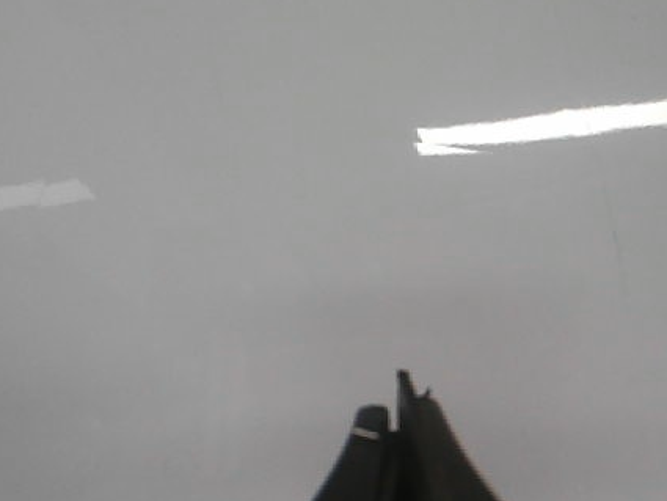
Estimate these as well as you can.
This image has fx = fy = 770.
what is distance of the spot at (397, 134) to the camera
Tell me briefly. It's roughly 0.346 m from the lens.
Depth estimate for the spot at (44, 66), please. Tell me briefly. 0.382 m, roughly.
What is the true 3D distance from the spot at (93, 324) to the spot at (225, 465)? Tell me briefly. Somewhere around 0.093 m.
Measure the spot at (273, 16) to the spot at (397, 134), straight line. Tell me briefly. Roughly 0.079 m in a straight line.
